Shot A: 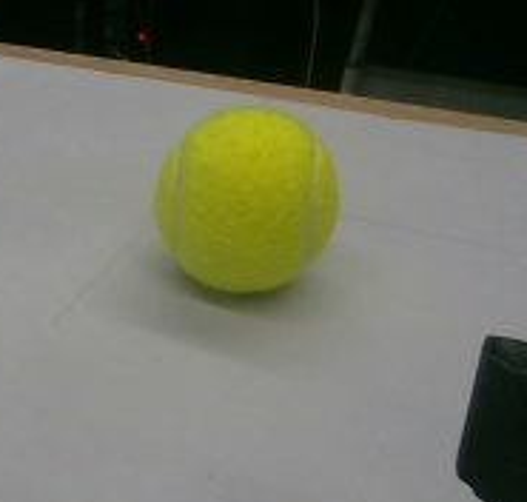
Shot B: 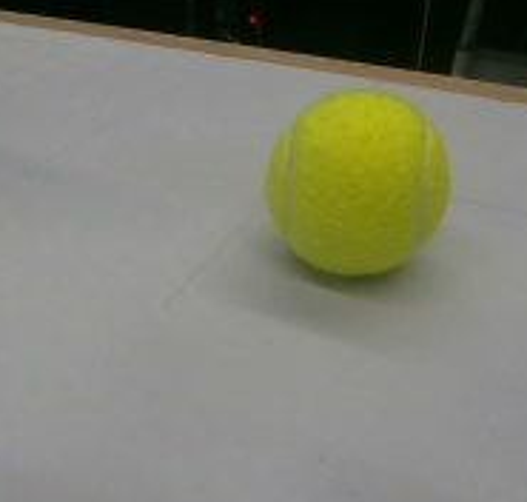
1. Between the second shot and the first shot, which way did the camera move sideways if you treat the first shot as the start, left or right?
Left.
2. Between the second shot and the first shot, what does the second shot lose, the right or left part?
Right.
